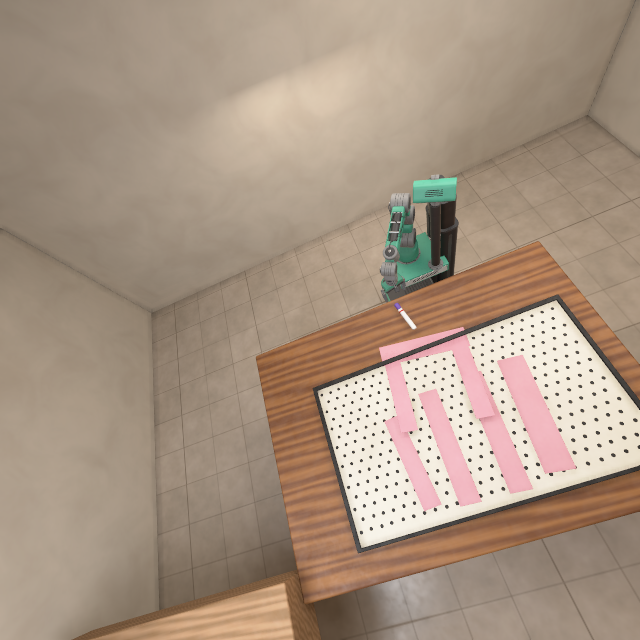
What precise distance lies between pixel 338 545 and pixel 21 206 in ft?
9.970

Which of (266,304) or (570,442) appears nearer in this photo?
(570,442)

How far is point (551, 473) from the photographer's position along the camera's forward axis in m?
1.498

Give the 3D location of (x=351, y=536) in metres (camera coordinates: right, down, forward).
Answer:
(0.156, 1.073, 1.643)

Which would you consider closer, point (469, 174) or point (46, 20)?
point (46, 20)

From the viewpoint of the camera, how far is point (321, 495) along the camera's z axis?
5.778 ft

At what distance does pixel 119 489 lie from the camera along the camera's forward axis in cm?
254.6

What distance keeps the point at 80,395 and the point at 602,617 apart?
11.770 ft

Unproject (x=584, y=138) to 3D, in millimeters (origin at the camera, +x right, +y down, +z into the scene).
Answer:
(2373, -1628, 2974)

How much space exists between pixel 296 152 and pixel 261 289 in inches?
53.38

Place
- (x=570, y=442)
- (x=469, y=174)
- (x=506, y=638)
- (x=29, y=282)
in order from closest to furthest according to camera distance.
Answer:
1. (x=570, y=442)
2. (x=506, y=638)
3. (x=29, y=282)
4. (x=469, y=174)

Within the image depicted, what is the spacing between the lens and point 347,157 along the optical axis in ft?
9.044

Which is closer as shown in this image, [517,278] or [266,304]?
[517,278]

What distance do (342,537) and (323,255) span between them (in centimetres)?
242.5

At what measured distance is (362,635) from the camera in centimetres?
205.3

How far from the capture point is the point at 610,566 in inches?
72.65

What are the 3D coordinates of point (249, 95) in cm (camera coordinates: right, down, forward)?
(-46.1, -146.9, 217.0)

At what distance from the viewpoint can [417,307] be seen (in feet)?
6.637

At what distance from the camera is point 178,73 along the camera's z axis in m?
1.969

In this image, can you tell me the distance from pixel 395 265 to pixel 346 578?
1.523 meters

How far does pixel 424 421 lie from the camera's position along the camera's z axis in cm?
174.7

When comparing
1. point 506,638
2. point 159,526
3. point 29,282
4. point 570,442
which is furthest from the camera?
point 159,526

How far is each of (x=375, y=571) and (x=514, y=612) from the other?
103.1 cm
